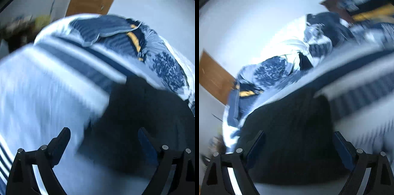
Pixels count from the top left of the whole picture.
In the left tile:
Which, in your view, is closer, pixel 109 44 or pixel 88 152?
pixel 88 152

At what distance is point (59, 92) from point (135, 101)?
0.210 meters

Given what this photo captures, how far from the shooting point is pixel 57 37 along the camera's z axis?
474 mm

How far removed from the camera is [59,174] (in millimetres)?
119

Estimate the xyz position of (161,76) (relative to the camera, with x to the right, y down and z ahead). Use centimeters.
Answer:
(47.8, -17.0, 55.7)

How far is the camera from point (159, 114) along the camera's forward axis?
220 mm

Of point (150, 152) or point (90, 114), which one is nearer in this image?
point (150, 152)

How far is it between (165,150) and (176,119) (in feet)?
0.892

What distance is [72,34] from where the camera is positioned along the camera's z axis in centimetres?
54.0

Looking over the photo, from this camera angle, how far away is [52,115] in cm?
19.4

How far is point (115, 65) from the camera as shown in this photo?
40.8cm

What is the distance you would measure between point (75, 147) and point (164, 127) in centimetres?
24.4

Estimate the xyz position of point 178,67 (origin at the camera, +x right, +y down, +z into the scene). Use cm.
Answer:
(59.1, -24.0, 45.3)

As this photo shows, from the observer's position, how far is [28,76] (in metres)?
0.235

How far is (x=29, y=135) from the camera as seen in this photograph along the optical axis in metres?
0.147

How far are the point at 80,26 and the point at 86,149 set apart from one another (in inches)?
28.65

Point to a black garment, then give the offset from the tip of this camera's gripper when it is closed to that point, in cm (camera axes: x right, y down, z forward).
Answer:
(133, 117), offset (8.2, 0.7, 8.4)

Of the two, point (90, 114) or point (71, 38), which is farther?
point (71, 38)
